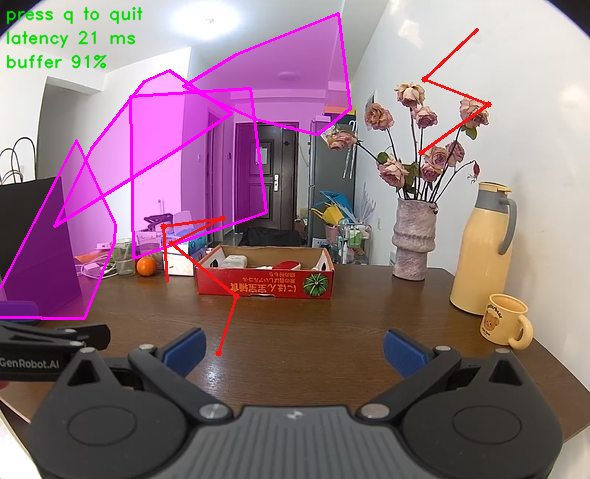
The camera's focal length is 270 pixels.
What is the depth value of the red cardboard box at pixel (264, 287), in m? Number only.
0.64
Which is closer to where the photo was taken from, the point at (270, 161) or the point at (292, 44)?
point at (292, 44)
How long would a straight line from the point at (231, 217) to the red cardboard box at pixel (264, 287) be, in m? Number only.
4.59
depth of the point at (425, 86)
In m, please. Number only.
1.07
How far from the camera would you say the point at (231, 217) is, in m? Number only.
4.98
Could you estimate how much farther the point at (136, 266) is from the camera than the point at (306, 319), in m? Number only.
0.24
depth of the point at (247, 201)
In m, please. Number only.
5.03
